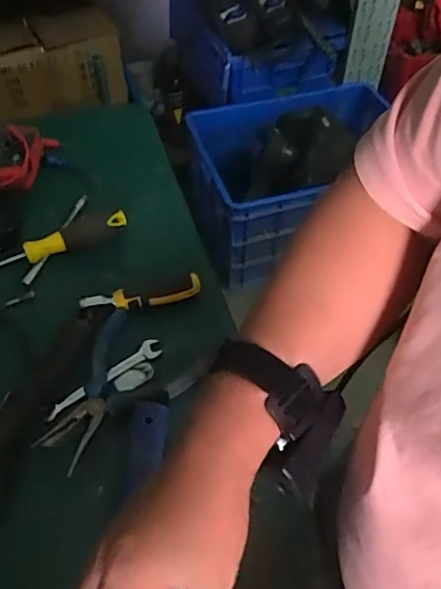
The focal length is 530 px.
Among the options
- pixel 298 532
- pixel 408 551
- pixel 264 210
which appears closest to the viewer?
pixel 408 551

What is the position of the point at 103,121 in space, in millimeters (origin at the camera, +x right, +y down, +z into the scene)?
(-184, -273, 821)

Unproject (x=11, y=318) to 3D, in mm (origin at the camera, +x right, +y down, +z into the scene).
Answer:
(-211, 23, 542)

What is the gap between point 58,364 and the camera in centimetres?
50.1

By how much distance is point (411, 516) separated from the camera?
0.272 m

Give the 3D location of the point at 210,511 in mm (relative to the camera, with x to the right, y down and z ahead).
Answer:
(-5, 114, 290)

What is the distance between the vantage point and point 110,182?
660 millimetres

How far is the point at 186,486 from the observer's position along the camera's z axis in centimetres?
29.3

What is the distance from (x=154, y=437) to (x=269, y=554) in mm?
124

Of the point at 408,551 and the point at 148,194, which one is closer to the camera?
the point at 408,551

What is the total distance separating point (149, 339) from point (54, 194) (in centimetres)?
23.7

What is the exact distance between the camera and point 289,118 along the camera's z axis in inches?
62.59

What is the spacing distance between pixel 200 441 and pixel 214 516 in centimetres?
3.8

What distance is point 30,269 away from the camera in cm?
57.0

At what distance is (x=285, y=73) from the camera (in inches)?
69.32

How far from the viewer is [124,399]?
46.7cm

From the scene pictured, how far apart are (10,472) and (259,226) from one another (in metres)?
1.078

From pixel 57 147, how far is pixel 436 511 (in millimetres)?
642

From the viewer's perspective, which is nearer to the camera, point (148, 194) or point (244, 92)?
point (148, 194)

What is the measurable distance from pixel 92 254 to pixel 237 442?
1.127 ft

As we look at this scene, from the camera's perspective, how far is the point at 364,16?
1578 millimetres

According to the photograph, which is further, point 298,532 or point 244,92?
point 244,92

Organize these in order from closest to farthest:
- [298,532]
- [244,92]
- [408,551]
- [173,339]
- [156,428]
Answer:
[408,551]
[298,532]
[156,428]
[173,339]
[244,92]
